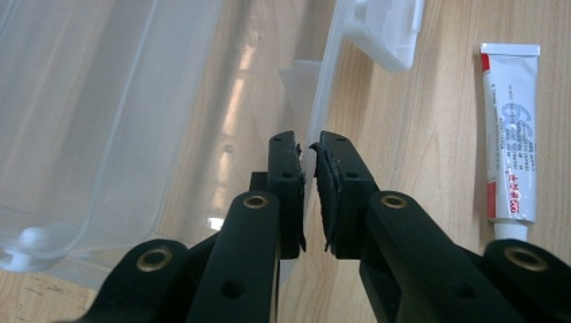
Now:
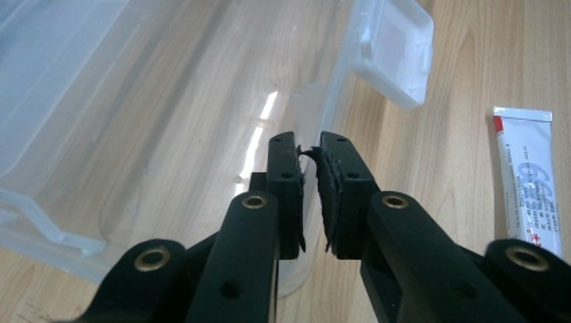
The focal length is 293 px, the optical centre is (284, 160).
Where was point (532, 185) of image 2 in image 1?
[514, 126]
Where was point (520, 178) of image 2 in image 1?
[503, 120]
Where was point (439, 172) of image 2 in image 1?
[424, 118]
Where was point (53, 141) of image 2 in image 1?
[14, 114]
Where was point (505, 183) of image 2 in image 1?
[488, 125]
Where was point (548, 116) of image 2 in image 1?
[536, 50]
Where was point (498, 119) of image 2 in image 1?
[486, 56]
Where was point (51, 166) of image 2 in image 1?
[19, 141]
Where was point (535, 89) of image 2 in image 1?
[525, 19]
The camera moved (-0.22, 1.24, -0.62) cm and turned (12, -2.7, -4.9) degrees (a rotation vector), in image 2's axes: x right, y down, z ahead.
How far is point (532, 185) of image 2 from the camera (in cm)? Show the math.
In image 1: (514, 126)
Lens distortion: small
Corrected for the turn = (514, 126) rotated by (-12, 2.7, 4.9) degrees = (538, 209)
Disparity in y = 209 − 185 = 24 px
Pixels from centre = 209 − 160 = 49 px
Depth = (focal length × move down − pixels from centre × move ahead) / disparity = (293 × 1.24 − 49 × (-0.62)) / 24 = (363.32 − (-30.38)) / 24 = 393.7 / 24 = 16.4 cm
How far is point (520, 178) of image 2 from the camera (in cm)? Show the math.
In image 1: (503, 120)
Lens distortion: small
Corrected for the turn = (503, 120) rotated by (-12, 2.7, 4.9) degrees = (525, 201)
Disparity in y = 201 − 178 = 23 px
Pixels from centre = 201 − 160 = 41 px
Depth = (focal length × move down − pixels from centre × move ahead) / disparity = (293 × 1.24 − 41 × (-0.62)) / 23 = (363.32 − (-25.42)) / 23 = 388.74 / 23 = 16.9 cm
